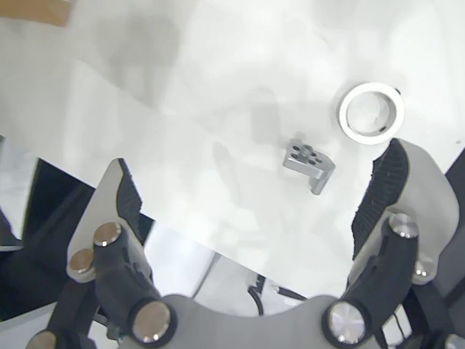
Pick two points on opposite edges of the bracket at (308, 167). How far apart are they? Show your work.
Physical size ≈ 4.1 cm
Opposite edges: (285, 153), (328, 179)
Size in the image = √((328 - 285)² + (179 - 153)²) = 50 px
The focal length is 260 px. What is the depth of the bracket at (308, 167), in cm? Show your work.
Distance = focal length · physical size / size in the image = 260 · 4.1 / 50 = 21.3 cm
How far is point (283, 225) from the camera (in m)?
0.249
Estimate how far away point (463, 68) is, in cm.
18.9
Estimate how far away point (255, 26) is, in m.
0.208
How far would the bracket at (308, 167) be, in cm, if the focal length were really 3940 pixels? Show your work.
Distance = focal length · physical size / size in the image = 3940 · 4.1 / 50 = 323.1 cm
